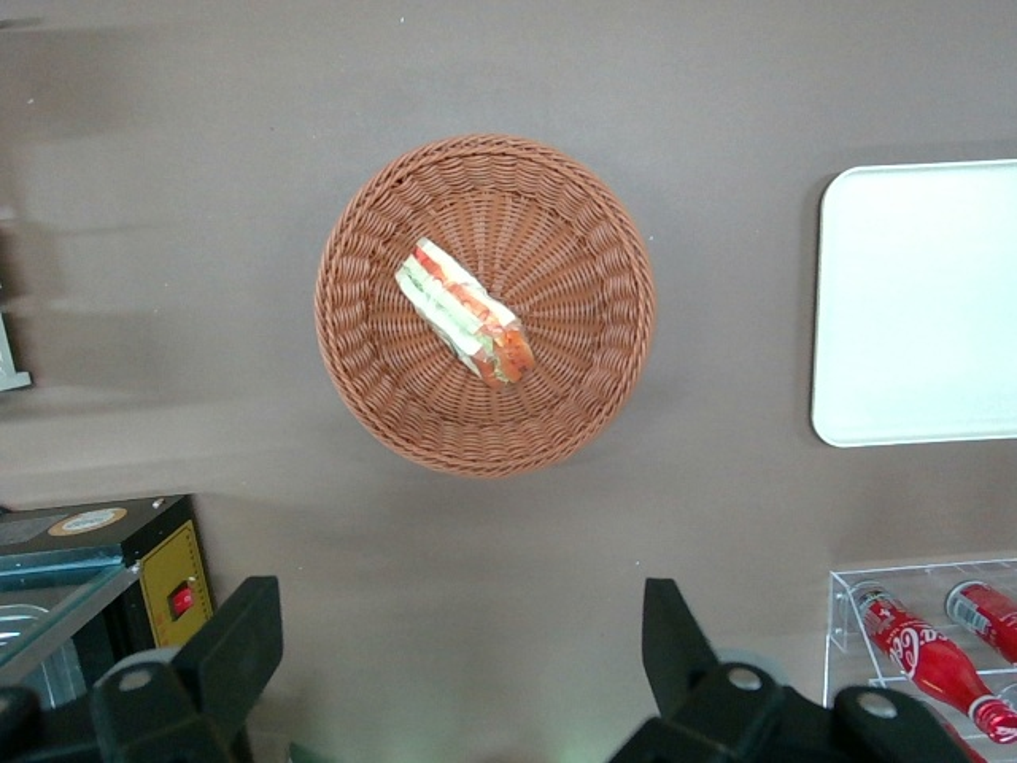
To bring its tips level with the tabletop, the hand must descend 0.441 metres.
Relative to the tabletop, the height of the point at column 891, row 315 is 0.000 metres.
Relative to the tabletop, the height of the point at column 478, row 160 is 0.043 metres.
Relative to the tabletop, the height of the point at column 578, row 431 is 0.046 metres.
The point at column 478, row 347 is 0.133 metres above the tabletop.
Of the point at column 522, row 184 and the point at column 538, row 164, the point at column 538, row 164 is higher.
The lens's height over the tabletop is 0.592 metres.
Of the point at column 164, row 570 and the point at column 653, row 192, the point at column 653, row 192 is lower.
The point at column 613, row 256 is 0.034 metres above the tabletop.
